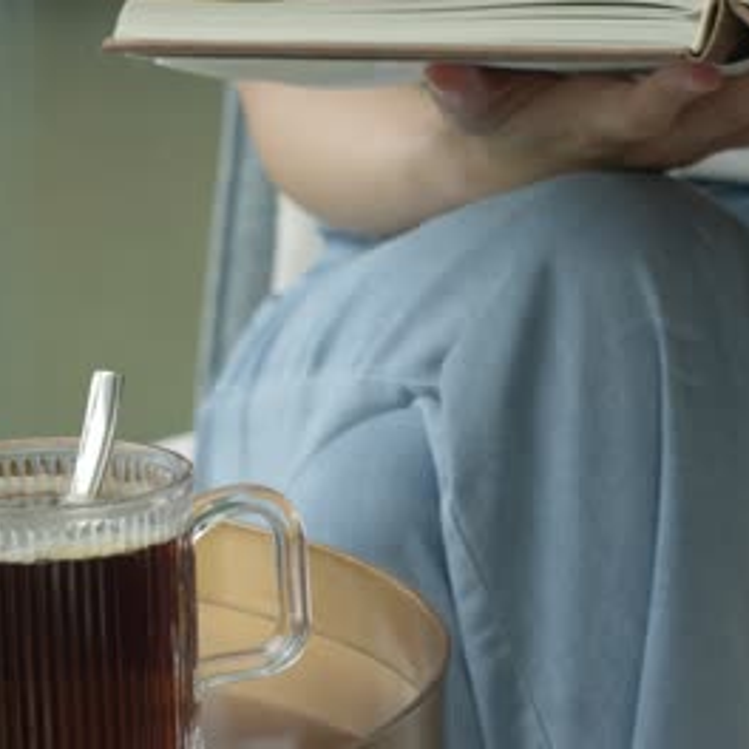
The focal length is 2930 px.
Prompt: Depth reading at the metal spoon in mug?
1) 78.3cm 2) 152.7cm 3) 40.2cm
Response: 1) 78.3cm

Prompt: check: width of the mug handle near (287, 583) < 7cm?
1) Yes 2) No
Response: 1) Yes

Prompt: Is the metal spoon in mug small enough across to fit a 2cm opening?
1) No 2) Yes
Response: 2) Yes

